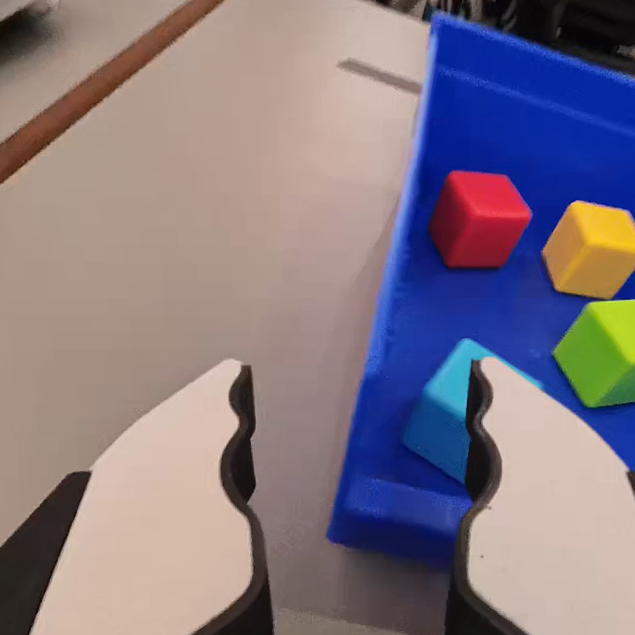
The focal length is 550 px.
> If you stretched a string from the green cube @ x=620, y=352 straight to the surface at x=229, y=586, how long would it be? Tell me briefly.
roughly 248 mm
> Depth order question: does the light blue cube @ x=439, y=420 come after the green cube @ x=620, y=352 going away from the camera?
no
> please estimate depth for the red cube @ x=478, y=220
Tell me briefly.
Around 319 mm.
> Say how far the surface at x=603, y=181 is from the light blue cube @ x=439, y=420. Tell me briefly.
~244 mm
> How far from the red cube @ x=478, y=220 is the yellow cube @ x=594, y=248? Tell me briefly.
They're about 73 mm apart.
